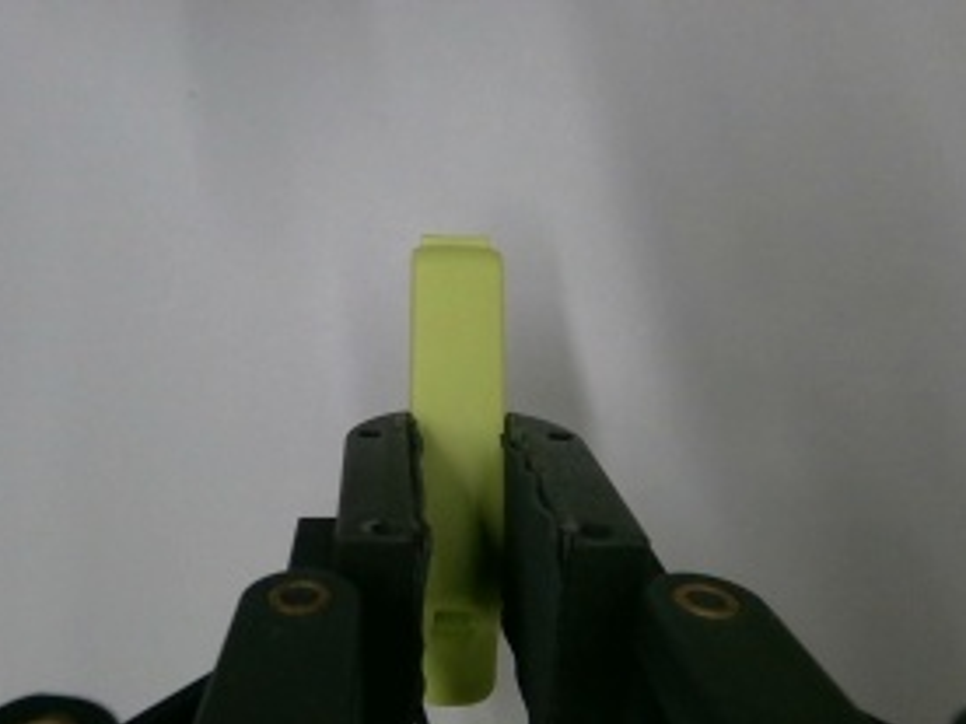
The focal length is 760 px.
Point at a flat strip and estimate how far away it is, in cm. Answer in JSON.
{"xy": [456, 487], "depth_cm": 8.8}
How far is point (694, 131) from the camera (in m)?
0.15
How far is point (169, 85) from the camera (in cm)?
17.1
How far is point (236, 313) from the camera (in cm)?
15.4
